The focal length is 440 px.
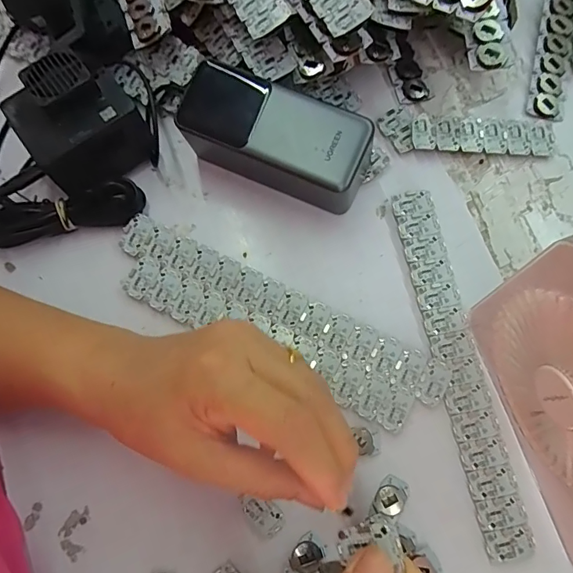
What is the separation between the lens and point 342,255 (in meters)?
0.326

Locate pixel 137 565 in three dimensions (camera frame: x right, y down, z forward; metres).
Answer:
(-0.094, 0.177, 0.266)

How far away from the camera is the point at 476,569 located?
250 mm

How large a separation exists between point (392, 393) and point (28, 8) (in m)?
0.391

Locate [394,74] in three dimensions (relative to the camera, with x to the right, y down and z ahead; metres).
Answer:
(0.087, -0.168, 0.367)

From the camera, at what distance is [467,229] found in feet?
1.069

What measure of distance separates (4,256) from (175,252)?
0.131 meters

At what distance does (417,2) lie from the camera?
31.8cm

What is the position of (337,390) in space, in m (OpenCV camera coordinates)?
(0.034, 0.071, 0.289)

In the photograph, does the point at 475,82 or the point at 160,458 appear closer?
the point at 160,458

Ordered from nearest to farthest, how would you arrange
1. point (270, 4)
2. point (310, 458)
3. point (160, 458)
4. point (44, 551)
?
point (310, 458) → point (160, 458) → point (44, 551) → point (270, 4)

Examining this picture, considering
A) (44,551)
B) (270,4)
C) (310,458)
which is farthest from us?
(270,4)

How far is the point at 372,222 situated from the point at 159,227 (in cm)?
15.7

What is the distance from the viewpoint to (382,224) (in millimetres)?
332

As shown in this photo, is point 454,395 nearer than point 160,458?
No

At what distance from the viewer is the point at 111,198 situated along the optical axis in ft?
1.101

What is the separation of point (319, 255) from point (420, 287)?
77 millimetres

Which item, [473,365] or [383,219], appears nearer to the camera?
[473,365]

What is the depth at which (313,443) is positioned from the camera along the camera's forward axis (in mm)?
175

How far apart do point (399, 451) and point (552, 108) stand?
29.0 centimetres

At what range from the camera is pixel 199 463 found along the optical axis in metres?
0.191

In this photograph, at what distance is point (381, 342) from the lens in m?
0.297

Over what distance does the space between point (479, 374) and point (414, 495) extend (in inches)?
3.58
